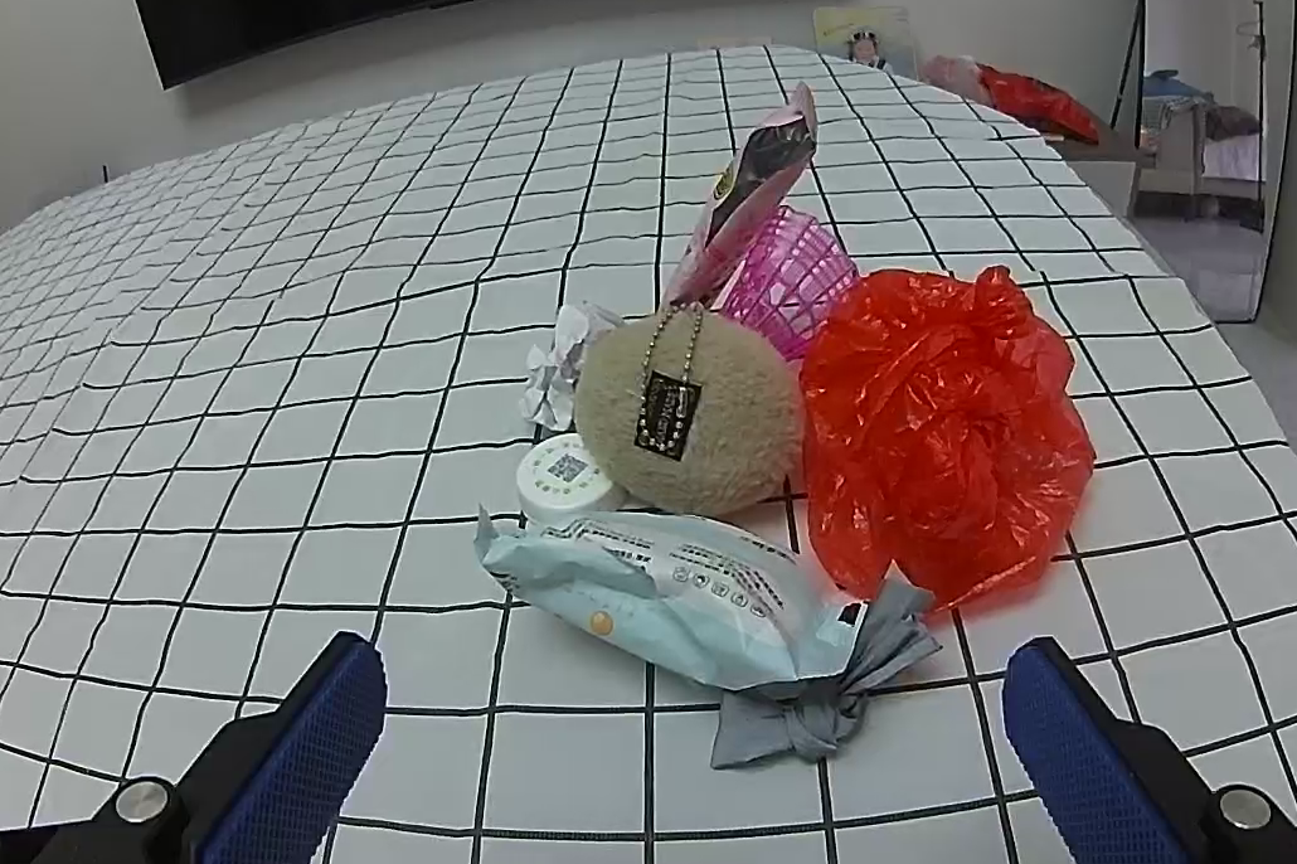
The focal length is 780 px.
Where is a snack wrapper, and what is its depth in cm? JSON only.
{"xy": [759, 188], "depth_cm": 26.4}
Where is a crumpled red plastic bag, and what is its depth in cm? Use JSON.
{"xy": [948, 440], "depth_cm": 19.1}
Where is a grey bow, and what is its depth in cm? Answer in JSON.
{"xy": [822, 704], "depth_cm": 19.1}
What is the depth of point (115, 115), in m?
1.313
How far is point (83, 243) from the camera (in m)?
0.568
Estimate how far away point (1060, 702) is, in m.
0.090
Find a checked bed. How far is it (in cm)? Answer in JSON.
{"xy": [193, 465], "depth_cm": 30.8}
